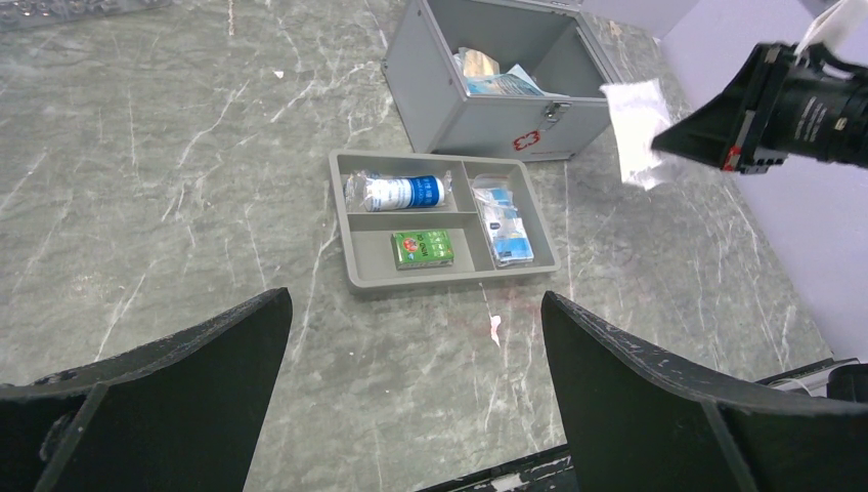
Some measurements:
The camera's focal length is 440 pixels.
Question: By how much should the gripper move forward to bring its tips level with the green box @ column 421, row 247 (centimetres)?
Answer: 19.3 centimetres.

